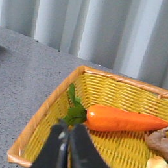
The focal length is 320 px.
The surface at (159, 27) is how far from the yellow basket located at (53, 118) (centimetres)? Round it. Number only.

36

Checking: how far is the yellow basket located at (53, 118) from my camera right now (centimetres)? Round it. Number only.

46

Distance of the surface at (149, 35) from the lens (centimetres)? Round it. Number only.

70

Which is more close to camera, the surface at (41, 160) or the surface at (159, 27)?

surface at (41, 160)

Give me the depth of the surface at (142, 90). Measure in centimetres. Round it. Number only.

57

Out of the surface at (49, 108) and the surface at (78, 150), which one is the farther away?

surface at (49, 108)

